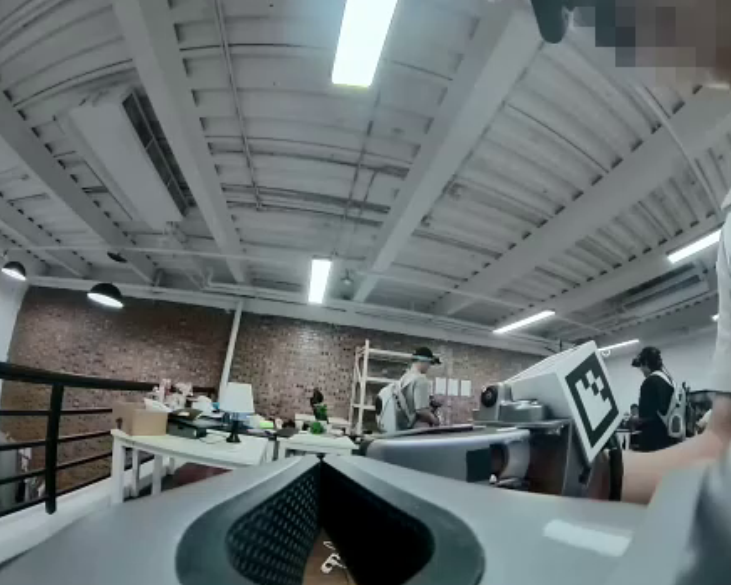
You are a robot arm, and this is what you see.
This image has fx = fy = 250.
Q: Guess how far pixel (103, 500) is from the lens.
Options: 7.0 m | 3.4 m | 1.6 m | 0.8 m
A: 0.8 m
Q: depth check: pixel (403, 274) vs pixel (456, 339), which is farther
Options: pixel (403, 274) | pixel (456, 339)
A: pixel (456, 339)
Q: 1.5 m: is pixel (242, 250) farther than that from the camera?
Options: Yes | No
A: Yes
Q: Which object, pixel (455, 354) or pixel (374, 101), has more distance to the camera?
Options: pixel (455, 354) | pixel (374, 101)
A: pixel (455, 354)
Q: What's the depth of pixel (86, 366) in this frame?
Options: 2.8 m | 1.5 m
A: 2.8 m
